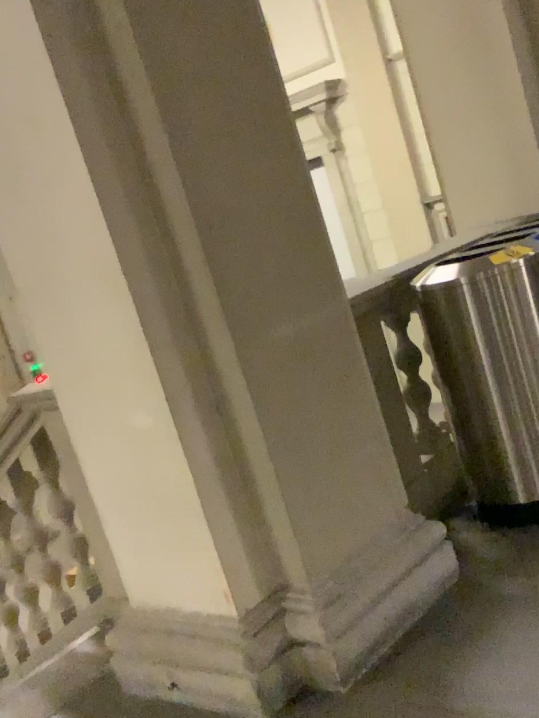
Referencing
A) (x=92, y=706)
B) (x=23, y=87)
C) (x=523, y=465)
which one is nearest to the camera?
(x=23, y=87)

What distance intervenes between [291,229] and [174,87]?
57 centimetres

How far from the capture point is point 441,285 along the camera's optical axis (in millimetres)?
3281

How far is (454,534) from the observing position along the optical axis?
11.4 feet

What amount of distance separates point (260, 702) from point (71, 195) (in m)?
1.56

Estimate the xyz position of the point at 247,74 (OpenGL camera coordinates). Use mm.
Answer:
(-66, 877, -2828)

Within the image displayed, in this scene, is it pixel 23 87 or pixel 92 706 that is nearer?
pixel 23 87

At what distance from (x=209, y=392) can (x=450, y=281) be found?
1051 mm

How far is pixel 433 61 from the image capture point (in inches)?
183

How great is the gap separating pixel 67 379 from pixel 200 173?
82 cm

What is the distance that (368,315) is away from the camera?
3748 mm

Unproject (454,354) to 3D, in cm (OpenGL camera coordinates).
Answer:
(69, 2, -337)

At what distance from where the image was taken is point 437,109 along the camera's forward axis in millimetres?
4729

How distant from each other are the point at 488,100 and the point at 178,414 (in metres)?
2.71

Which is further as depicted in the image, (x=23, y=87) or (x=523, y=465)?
(x=523, y=465)

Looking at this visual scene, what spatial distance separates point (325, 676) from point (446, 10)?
129 inches

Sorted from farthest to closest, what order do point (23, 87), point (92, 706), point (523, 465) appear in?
point (523, 465) → point (92, 706) → point (23, 87)

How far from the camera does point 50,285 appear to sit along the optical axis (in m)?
2.83

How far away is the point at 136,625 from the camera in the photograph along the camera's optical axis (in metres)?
3.11

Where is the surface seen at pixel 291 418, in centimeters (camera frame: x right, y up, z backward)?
(7, -18, -281)

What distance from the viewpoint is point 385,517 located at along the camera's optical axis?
10.1ft

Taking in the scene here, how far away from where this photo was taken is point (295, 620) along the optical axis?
274cm
